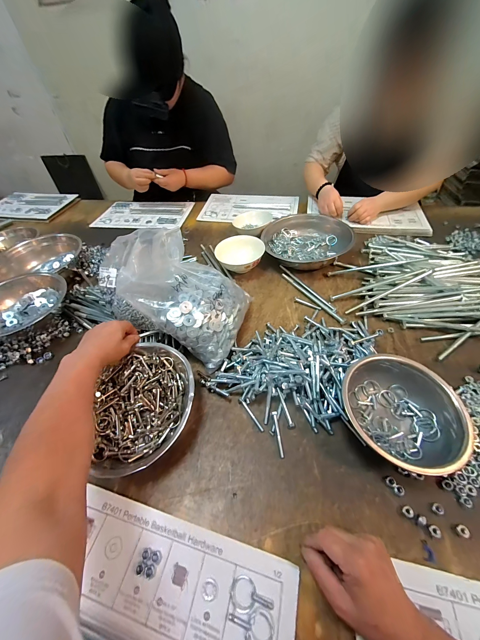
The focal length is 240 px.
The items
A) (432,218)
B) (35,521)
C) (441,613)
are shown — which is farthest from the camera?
(432,218)

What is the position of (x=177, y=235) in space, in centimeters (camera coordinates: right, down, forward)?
(-13.8, -18.8, 53.6)

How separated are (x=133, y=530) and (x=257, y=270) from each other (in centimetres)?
61.6

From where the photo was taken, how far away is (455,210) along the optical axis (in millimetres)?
861

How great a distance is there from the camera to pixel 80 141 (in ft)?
6.321

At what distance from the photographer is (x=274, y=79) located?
4.614ft

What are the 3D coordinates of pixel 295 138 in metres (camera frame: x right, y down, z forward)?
(0.357, -1.177, 1.563)

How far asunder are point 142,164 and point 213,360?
40.25 inches

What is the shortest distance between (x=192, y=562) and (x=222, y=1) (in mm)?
2148

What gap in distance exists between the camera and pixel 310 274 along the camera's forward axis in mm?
697

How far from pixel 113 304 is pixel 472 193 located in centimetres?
178.0

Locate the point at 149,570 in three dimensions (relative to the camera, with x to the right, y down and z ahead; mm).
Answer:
(-116, 320, 309)

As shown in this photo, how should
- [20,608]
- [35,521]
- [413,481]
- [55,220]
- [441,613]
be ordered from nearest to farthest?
[20,608] < [35,521] < [441,613] < [413,481] < [55,220]

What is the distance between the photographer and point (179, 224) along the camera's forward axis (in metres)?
0.944

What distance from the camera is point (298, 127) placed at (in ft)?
4.992

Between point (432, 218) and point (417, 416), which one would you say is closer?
point (417, 416)

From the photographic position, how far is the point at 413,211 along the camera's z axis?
33.55 inches

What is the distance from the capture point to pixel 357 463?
383 millimetres

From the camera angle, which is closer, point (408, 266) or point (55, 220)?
point (408, 266)

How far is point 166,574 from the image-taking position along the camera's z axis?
308 millimetres

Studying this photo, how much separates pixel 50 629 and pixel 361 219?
0.991 metres

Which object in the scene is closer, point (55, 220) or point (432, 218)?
point (432, 218)

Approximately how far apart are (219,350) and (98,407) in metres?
0.231
